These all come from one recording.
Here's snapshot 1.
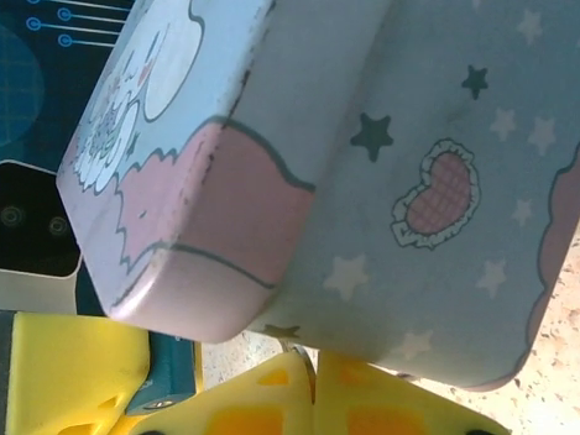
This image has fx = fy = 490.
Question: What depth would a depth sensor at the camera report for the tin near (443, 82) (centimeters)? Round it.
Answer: 7cm

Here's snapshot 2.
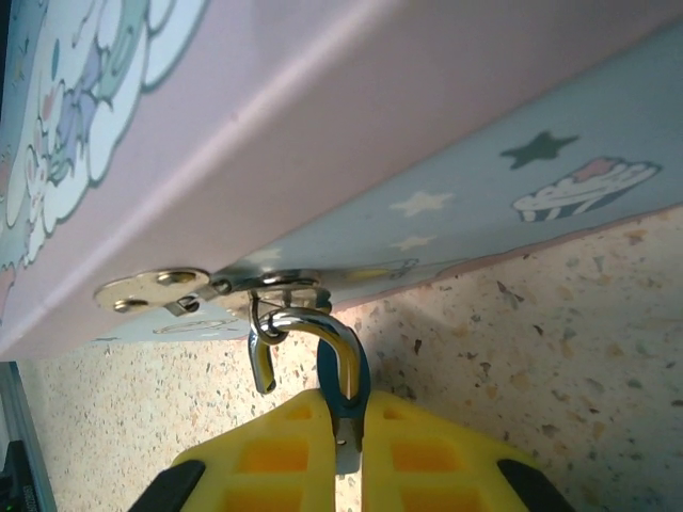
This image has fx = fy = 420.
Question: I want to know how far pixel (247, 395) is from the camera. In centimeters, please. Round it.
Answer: 15cm

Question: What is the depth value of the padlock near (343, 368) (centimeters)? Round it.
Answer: 9cm

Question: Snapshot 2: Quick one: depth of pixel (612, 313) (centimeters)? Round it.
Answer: 7cm

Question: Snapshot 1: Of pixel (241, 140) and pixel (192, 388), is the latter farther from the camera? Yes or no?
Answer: yes

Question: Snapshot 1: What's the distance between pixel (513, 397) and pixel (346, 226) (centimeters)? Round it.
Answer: 11cm

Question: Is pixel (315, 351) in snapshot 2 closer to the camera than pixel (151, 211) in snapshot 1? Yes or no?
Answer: no

